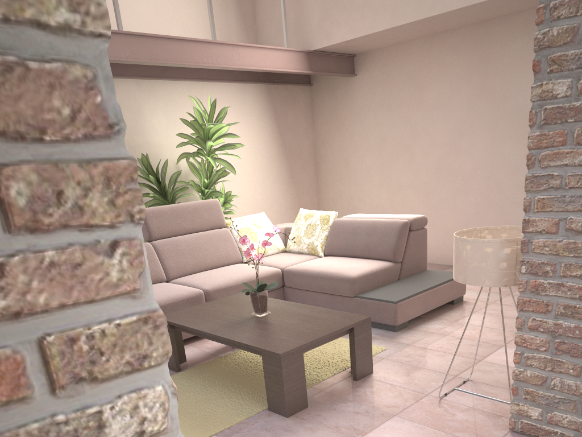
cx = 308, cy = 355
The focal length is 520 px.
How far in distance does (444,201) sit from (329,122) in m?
1.82

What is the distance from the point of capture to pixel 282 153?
6.16m

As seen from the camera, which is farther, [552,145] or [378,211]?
[378,211]

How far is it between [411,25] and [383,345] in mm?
3080

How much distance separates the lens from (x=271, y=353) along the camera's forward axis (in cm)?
254

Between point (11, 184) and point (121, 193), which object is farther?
point (121, 193)

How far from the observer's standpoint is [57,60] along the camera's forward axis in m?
0.42

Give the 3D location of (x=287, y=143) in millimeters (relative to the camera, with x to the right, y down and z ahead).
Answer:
(-254, -2554, 6179)

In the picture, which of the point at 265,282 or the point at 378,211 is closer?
the point at 265,282

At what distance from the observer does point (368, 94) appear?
18.8ft

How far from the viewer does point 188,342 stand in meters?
3.88

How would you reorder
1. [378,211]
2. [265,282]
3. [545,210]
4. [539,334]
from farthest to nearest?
[378,211] → [265,282] → [539,334] → [545,210]

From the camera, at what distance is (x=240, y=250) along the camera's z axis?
4.68 meters

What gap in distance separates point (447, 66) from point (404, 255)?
7.27ft

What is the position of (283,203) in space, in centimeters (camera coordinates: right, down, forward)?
(-31, -187, 632)

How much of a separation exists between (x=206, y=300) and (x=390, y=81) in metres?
3.41

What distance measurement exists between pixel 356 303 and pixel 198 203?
1.73 m

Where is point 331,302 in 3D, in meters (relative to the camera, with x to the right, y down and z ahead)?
(0.18, -0.42, 4.05)

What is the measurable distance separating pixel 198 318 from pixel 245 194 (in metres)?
3.15

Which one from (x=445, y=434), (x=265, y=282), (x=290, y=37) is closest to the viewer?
(x=445, y=434)

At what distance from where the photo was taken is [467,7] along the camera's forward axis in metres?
4.11

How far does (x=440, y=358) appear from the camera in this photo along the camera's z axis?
125 inches

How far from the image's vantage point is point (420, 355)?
3.26m
